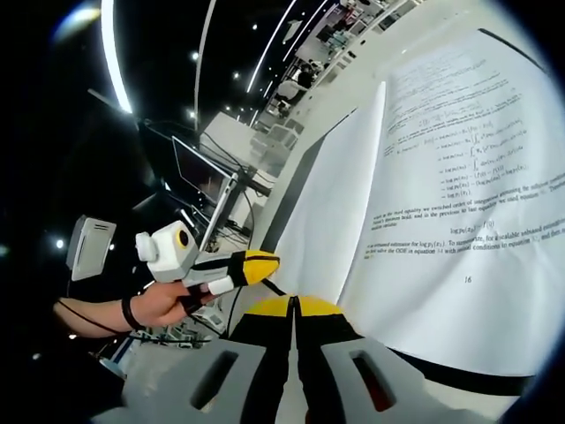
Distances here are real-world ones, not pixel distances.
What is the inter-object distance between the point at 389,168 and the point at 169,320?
1.114 ft

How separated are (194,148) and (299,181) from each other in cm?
35.7

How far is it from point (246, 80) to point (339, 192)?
17.910ft

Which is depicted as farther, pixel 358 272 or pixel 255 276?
pixel 255 276

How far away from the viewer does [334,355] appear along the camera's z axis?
5.0 cm

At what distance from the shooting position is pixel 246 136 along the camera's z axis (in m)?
4.223

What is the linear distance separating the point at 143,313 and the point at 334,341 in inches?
12.04

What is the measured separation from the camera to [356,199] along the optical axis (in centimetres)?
15.1

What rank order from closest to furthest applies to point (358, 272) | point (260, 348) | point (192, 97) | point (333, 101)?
1. point (260, 348)
2. point (358, 272)
3. point (333, 101)
4. point (192, 97)

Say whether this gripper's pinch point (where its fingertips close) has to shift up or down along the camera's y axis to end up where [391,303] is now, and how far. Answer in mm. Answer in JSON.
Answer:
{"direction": "up", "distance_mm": 19}

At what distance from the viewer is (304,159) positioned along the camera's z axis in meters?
0.427

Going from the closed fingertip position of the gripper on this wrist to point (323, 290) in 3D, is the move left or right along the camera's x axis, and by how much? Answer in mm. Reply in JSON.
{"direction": "right", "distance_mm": 22}

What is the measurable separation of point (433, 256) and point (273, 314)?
0.081 metres

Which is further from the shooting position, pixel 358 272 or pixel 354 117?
pixel 354 117

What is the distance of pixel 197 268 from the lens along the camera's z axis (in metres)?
0.239

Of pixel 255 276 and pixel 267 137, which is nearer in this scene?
pixel 255 276

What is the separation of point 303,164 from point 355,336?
1.277ft

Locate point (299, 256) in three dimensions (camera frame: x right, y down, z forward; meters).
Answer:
(0.011, 0.044, 0.197)

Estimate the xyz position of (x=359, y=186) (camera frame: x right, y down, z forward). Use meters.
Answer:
(0.062, -0.026, 0.154)

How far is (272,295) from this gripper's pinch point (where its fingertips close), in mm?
108

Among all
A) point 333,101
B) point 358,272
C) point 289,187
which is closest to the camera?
point 358,272

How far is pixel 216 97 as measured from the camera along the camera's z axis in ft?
12.273

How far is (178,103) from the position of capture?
2720mm

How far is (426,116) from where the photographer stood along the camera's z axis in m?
0.100

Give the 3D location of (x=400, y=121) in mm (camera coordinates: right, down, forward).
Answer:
(101, -86, 132)

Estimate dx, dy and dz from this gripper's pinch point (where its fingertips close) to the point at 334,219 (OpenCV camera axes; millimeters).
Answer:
(37, -58, 44)

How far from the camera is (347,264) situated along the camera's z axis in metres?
0.122
